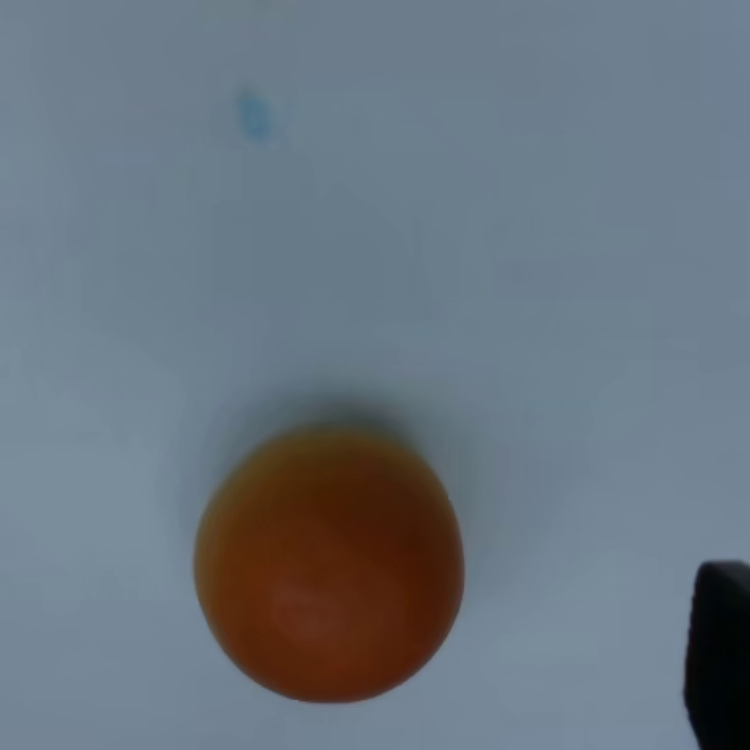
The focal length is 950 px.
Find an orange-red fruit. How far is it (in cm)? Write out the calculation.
Position in the image: (332, 566)
Endpoints: (328, 428), (328, 700)
Size in the image = 700 − 428 = 272 px
Real size ≈ 6.4 cm
Depth = focal length × real size ÷ size in the image = 950 × 6.4 ÷ 272 = 22.4 cm
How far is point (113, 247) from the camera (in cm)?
24.1
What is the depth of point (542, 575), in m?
0.271
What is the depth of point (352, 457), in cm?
22.6
